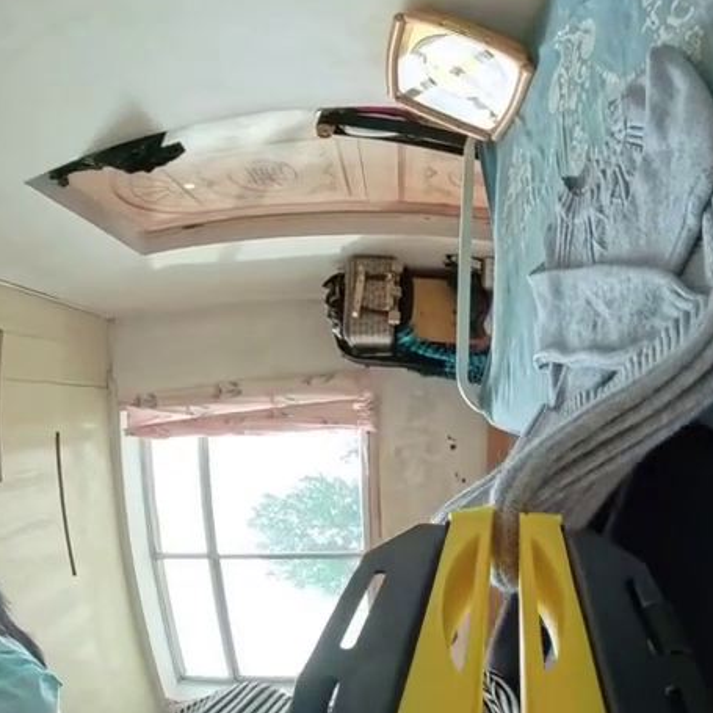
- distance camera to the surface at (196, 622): 3.499m
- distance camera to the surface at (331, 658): 0.067m
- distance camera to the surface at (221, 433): 3.358m
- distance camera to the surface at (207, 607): 3.492m
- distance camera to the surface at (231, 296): 3.411m
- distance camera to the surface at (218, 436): 3.362m
